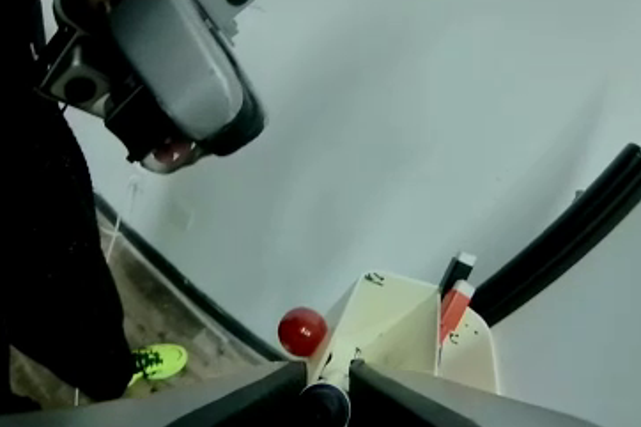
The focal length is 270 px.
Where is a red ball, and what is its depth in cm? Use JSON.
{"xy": [301, 332], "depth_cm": 14.9}
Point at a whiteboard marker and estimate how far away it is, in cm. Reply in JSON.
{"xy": [324, 411], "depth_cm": 9.1}
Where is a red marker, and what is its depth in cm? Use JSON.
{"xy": [454, 305], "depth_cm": 15.3}
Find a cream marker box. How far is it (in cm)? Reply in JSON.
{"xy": [390, 321], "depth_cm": 19.8}
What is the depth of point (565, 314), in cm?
12.0
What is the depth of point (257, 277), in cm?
84.1
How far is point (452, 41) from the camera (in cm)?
44.0
